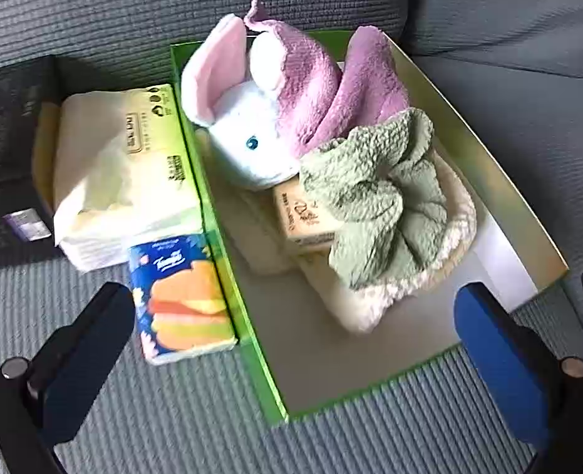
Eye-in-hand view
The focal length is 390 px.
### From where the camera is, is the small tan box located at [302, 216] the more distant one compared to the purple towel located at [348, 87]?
Yep.

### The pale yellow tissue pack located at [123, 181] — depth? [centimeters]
It's roughly 21 cm from the lens.

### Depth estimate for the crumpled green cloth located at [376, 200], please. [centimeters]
The crumpled green cloth located at [376, 200] sits about 19 cm away.

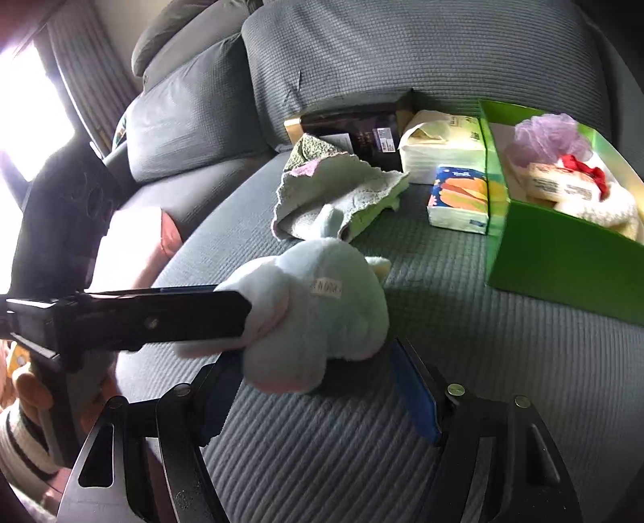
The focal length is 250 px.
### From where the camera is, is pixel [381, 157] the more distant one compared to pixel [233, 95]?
Nope.

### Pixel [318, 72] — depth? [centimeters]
It's roughly 30 cm from the lens.

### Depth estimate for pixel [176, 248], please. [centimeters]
Pixel [176, 248] sits about 35 cm away.

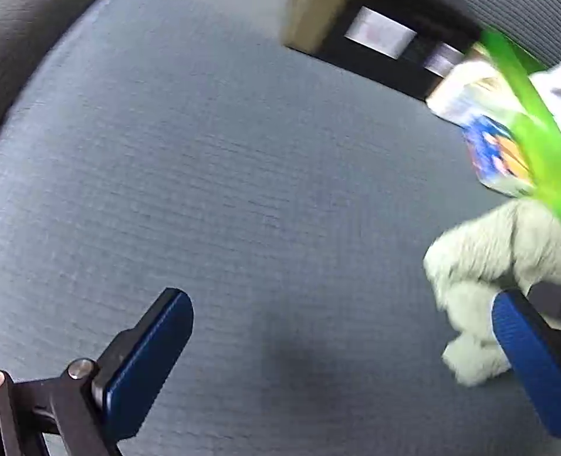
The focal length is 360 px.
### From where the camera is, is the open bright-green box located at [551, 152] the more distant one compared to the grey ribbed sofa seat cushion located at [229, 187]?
Yep.

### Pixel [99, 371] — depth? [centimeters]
It's roughly 7 cm from the lens.

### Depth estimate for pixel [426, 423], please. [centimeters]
Pixel [426, 423] sits about 17 cm away.

